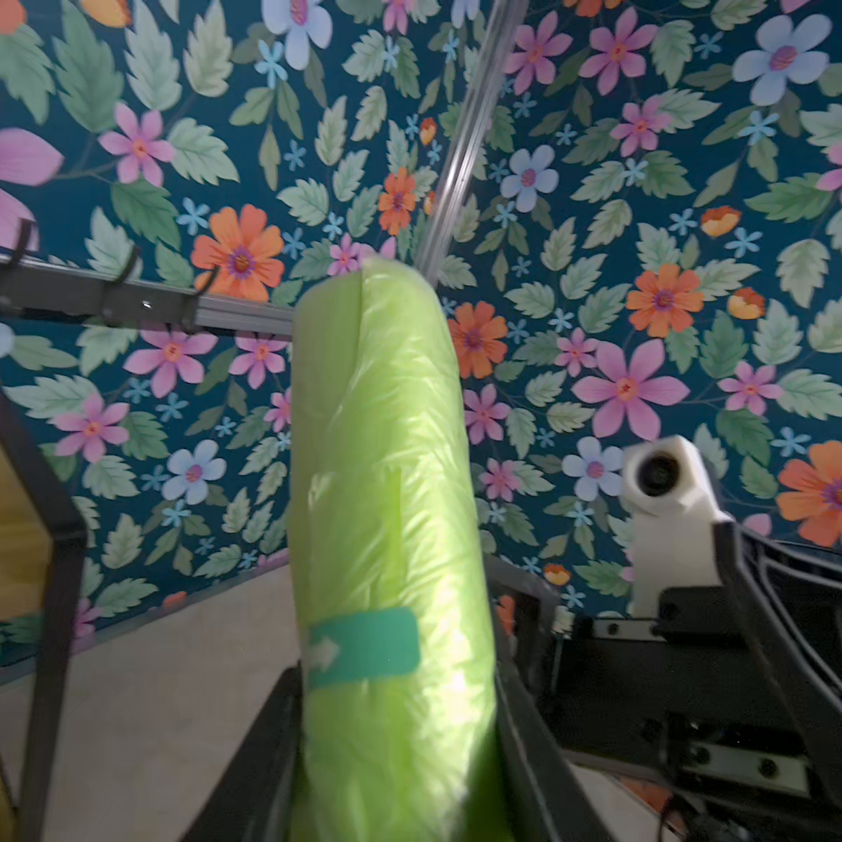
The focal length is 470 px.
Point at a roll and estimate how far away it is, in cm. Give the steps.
Pixel: (386, 474)
Edges: (290, 549), (479, 548)
Size in the image = √((479 - 290)² + (549 - 548)²) = 189 px
True size ≈ 3.5 cm
Depth = focal length × true size / size in the image = 470 × 3.5 / 189 = 8.7 cm
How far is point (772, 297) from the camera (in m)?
0.58
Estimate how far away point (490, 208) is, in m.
0.77
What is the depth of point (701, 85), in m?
0.60
